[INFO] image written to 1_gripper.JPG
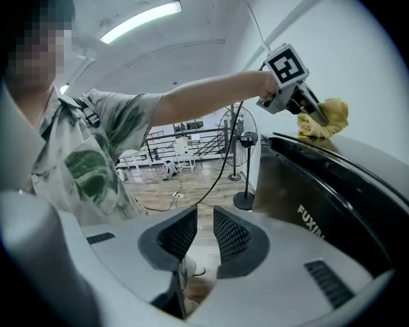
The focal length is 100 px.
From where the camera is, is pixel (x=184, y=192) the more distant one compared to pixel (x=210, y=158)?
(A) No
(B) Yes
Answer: A
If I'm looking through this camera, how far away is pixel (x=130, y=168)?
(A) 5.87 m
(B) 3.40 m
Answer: B
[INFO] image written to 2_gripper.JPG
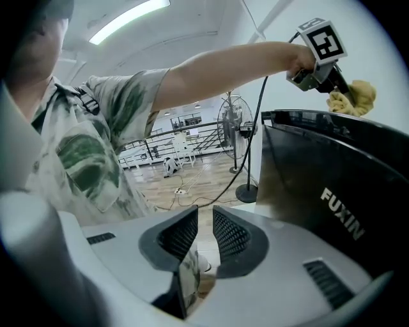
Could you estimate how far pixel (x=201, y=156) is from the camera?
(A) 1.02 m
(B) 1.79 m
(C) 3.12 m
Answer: C
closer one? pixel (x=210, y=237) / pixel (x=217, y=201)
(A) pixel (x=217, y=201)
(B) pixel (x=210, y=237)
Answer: B
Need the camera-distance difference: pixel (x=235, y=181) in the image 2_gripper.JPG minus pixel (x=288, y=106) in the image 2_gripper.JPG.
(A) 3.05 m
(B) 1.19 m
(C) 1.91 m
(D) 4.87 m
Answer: B
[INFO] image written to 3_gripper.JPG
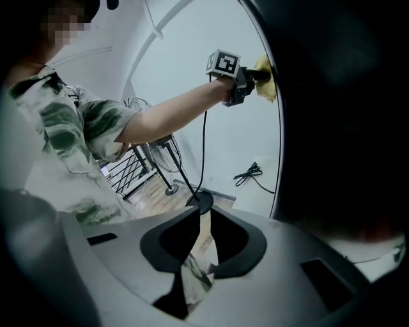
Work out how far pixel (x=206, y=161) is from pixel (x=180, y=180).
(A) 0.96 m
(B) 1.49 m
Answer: A
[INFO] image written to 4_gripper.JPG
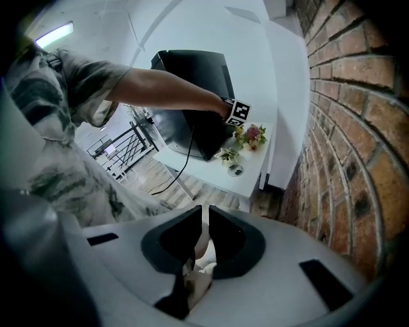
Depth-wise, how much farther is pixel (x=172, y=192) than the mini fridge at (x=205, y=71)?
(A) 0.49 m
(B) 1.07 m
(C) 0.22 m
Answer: B
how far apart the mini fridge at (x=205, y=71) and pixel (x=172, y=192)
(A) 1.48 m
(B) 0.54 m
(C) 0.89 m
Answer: A
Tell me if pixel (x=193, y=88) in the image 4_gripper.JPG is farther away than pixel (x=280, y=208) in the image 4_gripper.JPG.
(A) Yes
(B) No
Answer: B
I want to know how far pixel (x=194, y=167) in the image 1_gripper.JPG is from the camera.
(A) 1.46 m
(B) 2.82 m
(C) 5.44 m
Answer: B
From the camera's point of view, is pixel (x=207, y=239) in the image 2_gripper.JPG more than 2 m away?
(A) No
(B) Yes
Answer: A
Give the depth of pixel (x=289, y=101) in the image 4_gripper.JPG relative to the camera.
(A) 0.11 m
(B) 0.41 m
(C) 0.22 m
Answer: B
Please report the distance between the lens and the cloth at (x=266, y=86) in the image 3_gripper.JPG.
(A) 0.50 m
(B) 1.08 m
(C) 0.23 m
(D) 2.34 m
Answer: C
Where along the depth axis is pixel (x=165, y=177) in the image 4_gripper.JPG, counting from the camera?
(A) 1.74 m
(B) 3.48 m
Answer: A
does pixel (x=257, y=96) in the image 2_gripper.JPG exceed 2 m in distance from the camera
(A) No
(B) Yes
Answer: A
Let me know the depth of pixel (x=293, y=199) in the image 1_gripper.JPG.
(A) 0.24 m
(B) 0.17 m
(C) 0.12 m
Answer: C
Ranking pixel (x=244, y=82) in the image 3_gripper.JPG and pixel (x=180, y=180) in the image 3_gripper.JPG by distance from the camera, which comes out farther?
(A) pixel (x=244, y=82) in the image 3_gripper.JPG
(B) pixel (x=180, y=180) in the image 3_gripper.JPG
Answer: B
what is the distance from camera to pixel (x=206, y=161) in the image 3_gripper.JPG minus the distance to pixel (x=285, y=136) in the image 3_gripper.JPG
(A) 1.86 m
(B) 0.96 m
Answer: B
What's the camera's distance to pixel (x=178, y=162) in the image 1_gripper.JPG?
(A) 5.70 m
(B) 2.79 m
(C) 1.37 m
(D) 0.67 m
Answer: B
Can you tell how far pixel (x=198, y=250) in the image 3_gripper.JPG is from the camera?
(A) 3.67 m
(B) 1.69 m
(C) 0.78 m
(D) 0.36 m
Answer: C
